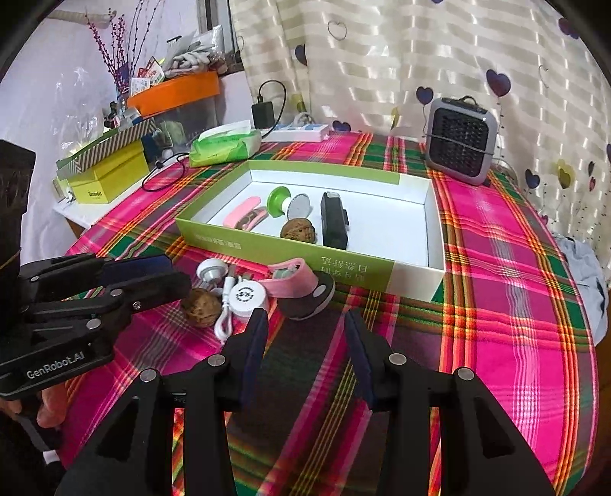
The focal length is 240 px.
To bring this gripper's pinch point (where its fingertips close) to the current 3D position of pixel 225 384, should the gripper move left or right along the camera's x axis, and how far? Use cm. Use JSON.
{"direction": "left", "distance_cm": 2.9}

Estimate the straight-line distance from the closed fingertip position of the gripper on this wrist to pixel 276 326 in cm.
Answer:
4.1

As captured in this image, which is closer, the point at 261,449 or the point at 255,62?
the point at 261,449

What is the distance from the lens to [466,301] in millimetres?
158

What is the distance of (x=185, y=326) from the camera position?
16.2 centimetres

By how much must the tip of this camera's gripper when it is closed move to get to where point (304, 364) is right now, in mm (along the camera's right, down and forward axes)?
(-1, 33, 10)

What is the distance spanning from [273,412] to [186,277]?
0.097 meters

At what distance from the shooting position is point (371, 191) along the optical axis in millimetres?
273

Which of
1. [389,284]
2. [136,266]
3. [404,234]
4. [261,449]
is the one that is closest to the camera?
[261,449]

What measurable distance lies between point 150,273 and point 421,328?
19.8 cm

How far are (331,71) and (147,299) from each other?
561 millimetres

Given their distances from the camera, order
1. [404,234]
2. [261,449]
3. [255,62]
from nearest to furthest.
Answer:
[261,449] < [404,234] < [255,62]

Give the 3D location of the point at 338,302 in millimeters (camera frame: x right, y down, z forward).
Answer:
(25, 35, 172)

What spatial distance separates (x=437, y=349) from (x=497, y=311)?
7.4cm

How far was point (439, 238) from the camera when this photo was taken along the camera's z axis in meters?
0.167

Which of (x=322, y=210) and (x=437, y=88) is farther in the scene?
(x=437, y=88)

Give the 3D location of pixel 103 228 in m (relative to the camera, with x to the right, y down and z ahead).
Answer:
(-0.352, -0.047, 0.296)

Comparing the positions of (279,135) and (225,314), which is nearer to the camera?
(225,314)

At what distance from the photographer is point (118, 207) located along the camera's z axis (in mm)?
349

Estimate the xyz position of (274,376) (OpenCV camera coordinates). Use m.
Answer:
(-0.019, 0.076, 0.134)

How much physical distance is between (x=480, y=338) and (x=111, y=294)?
23.6 centimetres

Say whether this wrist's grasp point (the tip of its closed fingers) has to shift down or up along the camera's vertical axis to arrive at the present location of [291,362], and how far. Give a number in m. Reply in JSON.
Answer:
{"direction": "down", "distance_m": 0.032}

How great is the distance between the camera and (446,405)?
2.40 inches

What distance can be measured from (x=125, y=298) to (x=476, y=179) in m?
0.442

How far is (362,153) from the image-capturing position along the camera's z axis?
0.405 meters

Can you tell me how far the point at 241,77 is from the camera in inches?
20.20

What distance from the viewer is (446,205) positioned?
260 millimetres
